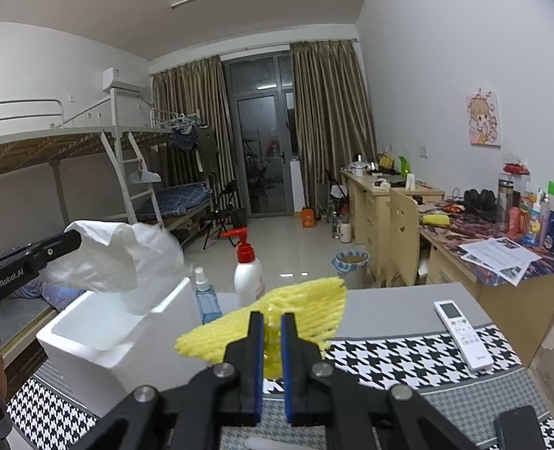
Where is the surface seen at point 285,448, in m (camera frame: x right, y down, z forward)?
(0.011, 0.247, 0.210)

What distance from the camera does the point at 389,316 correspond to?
0.440m

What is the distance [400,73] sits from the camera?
204.0 cm

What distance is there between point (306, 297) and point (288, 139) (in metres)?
3.924

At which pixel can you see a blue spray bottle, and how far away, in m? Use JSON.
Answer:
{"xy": [206, 295], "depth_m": 0.444}

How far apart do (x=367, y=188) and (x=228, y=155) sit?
247.3 centimetres

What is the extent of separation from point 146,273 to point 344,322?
364mm

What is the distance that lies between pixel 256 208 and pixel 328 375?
163.06 inches

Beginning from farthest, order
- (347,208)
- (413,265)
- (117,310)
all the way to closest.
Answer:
(347,208), (413,265), (117,310)

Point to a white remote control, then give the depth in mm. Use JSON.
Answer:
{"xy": [462, 329], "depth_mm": 336}

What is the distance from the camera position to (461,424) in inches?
7.44

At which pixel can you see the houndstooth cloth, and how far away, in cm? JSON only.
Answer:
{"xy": [398, 367], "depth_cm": 31.7}

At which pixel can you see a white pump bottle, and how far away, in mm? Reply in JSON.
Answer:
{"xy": [248, 278], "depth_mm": 388}

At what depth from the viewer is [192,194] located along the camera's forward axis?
11.336 feet

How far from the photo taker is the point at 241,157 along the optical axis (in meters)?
3.936

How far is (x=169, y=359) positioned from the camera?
25.3 centimetres

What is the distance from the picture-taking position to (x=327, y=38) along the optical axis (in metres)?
3.136

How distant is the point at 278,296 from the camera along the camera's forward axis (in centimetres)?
13.3

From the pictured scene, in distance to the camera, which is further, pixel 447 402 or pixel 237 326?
pixel 447 402

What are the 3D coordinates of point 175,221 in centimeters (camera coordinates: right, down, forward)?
(-113.7, -5.5, 277.3)

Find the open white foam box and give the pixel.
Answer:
(102, 346)

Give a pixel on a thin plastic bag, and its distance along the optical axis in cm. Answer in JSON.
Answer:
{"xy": [161, 252], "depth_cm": 21.7}

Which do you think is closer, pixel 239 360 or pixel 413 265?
pixel 239 360
